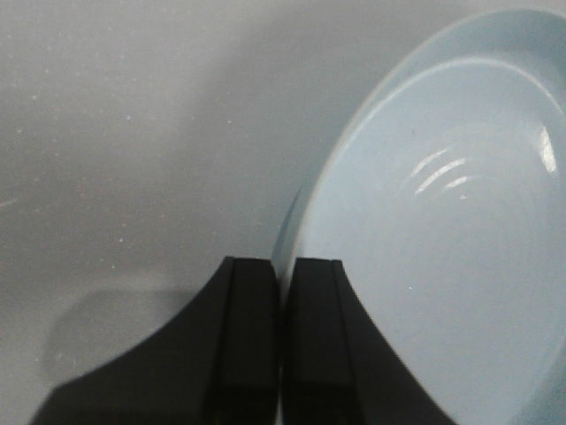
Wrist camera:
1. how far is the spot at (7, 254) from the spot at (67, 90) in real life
4.7 cm
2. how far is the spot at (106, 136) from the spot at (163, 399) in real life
8.3 cm
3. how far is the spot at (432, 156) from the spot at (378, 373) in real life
10.3 cm
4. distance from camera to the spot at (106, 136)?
12.3 cm
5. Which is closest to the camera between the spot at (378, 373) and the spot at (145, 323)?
The spot at (378, 373)
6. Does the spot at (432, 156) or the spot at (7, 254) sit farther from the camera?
The spot at (432, 156)
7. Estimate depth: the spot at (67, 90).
11.8 cm
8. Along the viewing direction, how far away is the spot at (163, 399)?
6.1 cm
